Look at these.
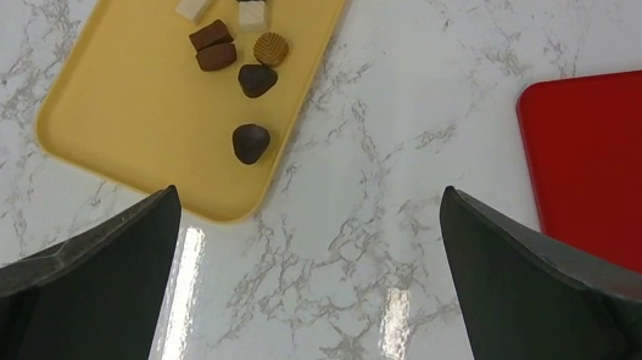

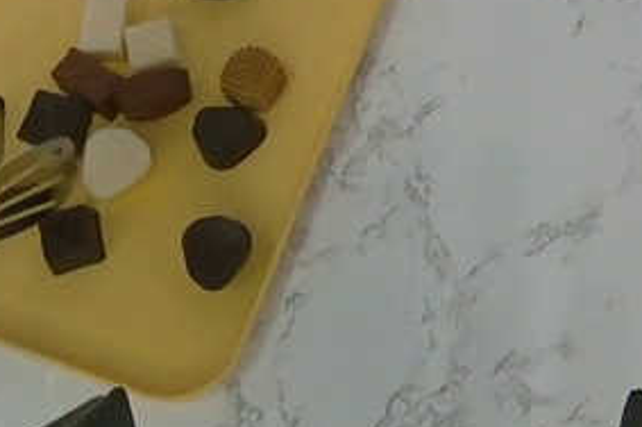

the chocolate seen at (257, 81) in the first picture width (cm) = 3
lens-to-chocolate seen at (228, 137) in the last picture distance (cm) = 41
